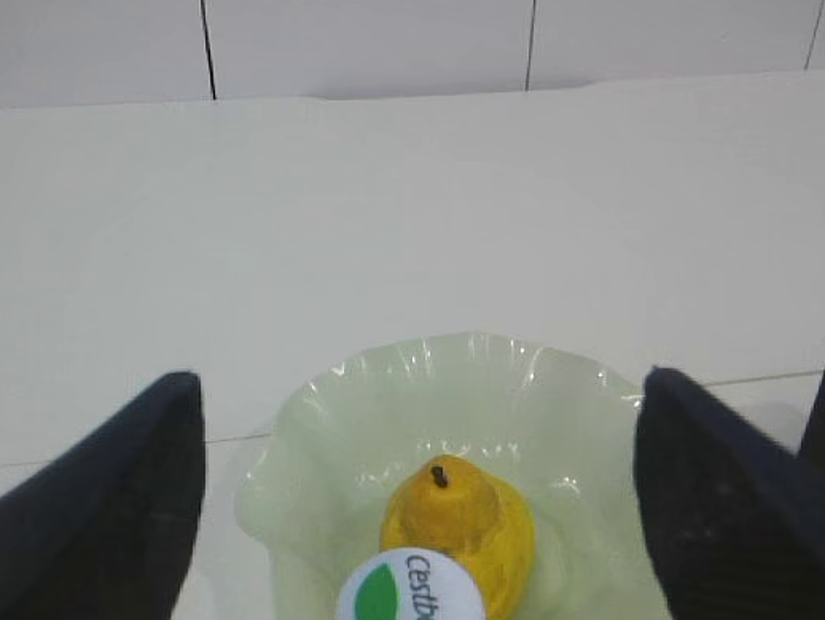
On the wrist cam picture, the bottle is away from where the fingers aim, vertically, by 6.0 cm down.
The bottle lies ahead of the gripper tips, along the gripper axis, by 2.7 cm.
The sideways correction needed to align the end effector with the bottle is 0.2 cm left.
